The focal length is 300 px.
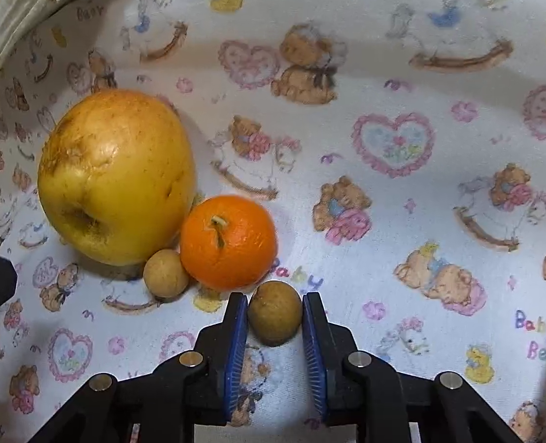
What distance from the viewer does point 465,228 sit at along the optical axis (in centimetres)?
12.7

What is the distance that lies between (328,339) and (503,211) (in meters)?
0.107

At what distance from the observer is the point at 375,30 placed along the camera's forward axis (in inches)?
3.47

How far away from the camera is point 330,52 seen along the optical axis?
0.102 m

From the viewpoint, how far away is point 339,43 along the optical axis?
9.8 centimetres

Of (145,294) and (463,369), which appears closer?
(463,369)

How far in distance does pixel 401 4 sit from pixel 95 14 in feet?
0.500

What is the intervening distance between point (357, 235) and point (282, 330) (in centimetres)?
6.2

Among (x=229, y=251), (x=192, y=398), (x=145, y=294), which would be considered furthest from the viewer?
(x=145, y=294)

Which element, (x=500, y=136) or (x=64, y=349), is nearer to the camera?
(x=500, y=136)

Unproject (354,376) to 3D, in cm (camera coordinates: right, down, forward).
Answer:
(2.1, 4.0, 6.8)

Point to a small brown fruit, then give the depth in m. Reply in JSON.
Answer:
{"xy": [275, 318], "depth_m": 0.113}

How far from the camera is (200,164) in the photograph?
0.569 feet

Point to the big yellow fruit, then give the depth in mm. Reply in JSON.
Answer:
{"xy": [116, 177], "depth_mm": 110}

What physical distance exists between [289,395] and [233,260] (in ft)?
0.200

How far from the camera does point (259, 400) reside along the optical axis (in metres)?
0.108

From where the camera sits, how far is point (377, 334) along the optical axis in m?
0.119

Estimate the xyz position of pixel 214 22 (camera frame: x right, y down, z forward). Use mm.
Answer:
(-25, -84, 107)

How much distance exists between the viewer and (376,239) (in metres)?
0.144

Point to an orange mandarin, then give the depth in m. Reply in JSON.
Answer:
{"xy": [228, 242], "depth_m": 0.122}

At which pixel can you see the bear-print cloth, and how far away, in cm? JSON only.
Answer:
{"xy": [423, 187], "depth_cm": 12.8}
